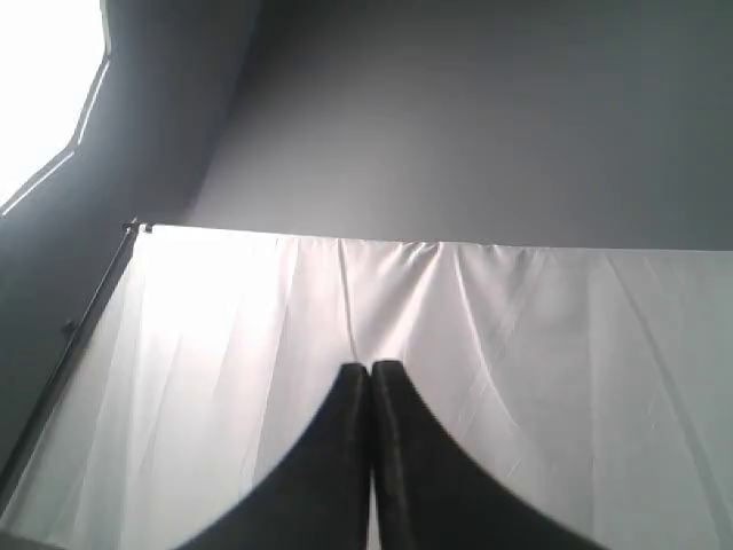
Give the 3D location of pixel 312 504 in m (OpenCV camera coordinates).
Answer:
(-0.006, 0.031, 0.069)

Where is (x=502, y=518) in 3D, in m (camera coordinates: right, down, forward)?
(0.015, 0.030, 0.064)

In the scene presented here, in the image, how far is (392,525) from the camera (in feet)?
0.212

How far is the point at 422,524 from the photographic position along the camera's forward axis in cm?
6.3

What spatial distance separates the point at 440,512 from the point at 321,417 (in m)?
0.031

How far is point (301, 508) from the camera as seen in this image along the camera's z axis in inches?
2.67

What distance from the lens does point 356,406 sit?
96mm

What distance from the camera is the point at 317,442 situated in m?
0.085

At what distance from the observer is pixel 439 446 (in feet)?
0.271

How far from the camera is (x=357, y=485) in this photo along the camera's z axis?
0.244ft

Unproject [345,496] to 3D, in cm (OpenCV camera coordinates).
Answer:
(-0.2, 3.0, 7.1)

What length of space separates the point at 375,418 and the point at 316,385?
0.658 meters

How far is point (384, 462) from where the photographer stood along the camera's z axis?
0.086 meters

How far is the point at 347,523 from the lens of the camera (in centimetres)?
6.4
